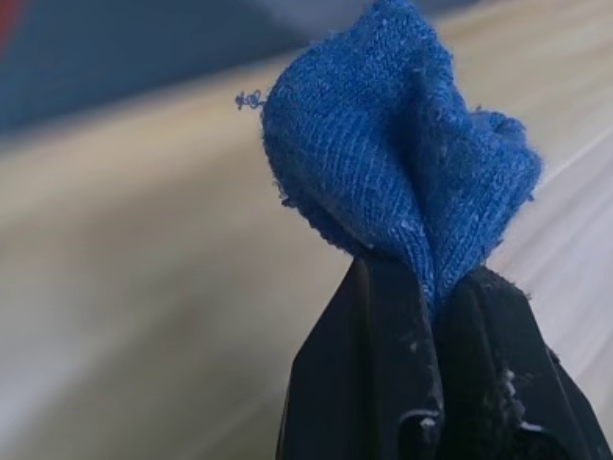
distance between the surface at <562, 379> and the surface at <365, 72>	2 inches
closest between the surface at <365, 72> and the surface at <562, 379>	the surface at <562, 379>
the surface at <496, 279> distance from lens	3 inches
